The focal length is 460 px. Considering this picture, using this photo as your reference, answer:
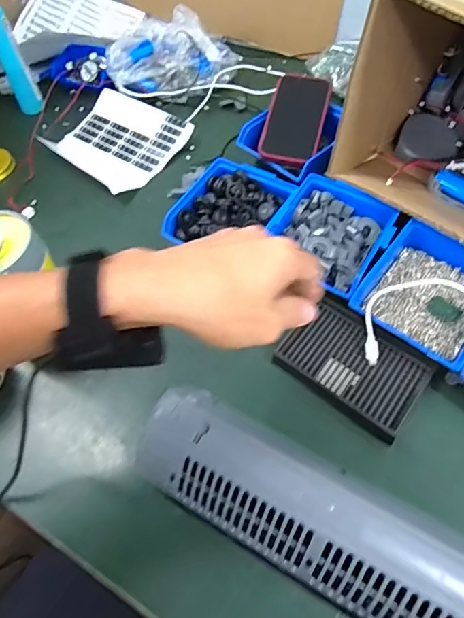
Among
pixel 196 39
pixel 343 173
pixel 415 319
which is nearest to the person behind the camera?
pixel 415 319

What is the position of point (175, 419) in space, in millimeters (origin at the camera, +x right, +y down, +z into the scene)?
(-46, 88, 382)

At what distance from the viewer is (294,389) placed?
47.6 centimetres

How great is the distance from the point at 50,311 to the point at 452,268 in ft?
1.42

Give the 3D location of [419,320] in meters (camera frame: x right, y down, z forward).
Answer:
(0.197, 0.009, 0.488)

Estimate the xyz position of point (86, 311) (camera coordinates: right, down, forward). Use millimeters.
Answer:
(-81, 0, 252)

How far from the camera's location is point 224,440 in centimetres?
36.8

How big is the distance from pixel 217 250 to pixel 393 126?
1.424ft

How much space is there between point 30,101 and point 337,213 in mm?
583

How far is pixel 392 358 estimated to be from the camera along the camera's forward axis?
471 mm

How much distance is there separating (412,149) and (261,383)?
0.38 m

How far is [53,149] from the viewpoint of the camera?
68.0 centimetres

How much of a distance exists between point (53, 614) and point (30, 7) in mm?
993

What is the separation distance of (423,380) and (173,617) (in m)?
0.30

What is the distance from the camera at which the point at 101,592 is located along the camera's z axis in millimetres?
545

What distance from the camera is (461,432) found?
0.45 metres

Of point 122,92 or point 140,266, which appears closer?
point 140,266

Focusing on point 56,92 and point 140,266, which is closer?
point 140,266

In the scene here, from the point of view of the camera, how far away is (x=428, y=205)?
1.681 ft

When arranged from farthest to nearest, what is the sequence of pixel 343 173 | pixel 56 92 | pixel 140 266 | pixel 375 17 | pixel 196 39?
pixel 56 92, pixel 196 39, pixel 343 173, pixel 375 17, pixel 140 266

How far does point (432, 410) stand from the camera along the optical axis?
45.9cm

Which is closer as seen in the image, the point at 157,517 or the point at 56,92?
the point at 157,517

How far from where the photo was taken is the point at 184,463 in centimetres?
37.5
